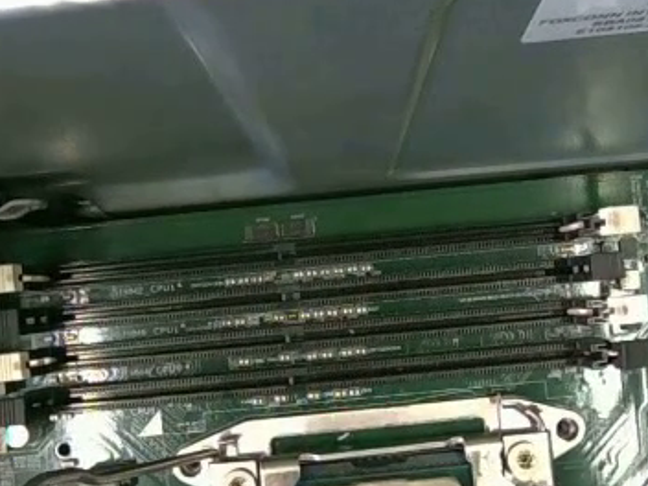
The distance between the camera and the case wall at (341, 87) comes out to 4 inches.
The distance between the camera and the surface at (608, 138) comes out to 6 inches.
As the crow flies, the case wall at (341, 87) to the surface at (266, 464) is 4 inches.
